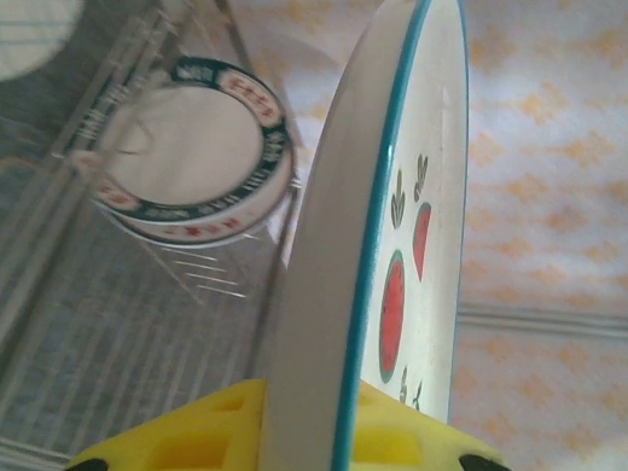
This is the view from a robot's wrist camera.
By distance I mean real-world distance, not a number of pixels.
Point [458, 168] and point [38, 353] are 356 millimeters apart.
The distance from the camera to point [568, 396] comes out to 828 millimeters.
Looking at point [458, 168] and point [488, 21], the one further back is point [488, 21].
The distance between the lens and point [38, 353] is 376 millimeters.
